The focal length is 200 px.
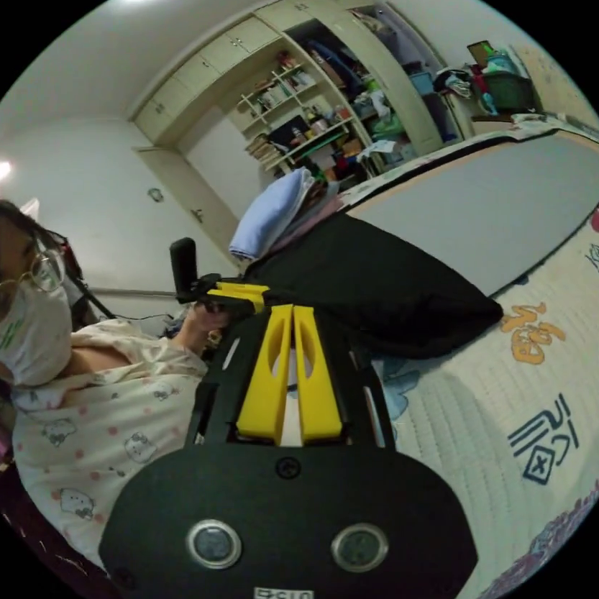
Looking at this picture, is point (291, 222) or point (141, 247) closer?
point (291, 222)

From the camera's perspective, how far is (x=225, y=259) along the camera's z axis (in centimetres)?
426.3

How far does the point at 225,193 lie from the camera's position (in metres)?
5.003

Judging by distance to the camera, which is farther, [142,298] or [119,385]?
[142,298]

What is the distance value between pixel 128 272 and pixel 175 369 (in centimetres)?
266.1

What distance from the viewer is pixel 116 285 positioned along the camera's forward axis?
1934mm

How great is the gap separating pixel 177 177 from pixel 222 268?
2.601 m

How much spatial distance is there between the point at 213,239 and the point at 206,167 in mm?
2331

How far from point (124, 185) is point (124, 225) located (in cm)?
100.7

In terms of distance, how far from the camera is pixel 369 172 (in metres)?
3.270

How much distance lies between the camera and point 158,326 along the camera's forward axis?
1958 mm

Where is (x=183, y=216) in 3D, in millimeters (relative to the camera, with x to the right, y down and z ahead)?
(-2315, -1719, 3603)

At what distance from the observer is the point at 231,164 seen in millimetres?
4471

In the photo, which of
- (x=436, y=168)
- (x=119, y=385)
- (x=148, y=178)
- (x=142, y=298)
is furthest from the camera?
(x=148, y=178)

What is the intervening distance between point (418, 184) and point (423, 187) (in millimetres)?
63

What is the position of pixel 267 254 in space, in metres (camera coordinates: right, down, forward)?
(-0.178, -0.254, 1.127)

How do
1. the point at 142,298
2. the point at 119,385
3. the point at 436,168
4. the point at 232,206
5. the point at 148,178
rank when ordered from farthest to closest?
the point at 232,206, the point at 148,178, the point at 142,298, the point at 436,168, the point at 119,385

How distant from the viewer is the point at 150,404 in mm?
326

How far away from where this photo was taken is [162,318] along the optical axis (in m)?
2.016

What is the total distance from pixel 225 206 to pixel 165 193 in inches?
79.00

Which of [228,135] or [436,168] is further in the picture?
[228,135]

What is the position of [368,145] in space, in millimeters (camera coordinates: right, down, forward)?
(1344, -2962, 3237)

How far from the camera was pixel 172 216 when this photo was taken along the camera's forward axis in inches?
130.67
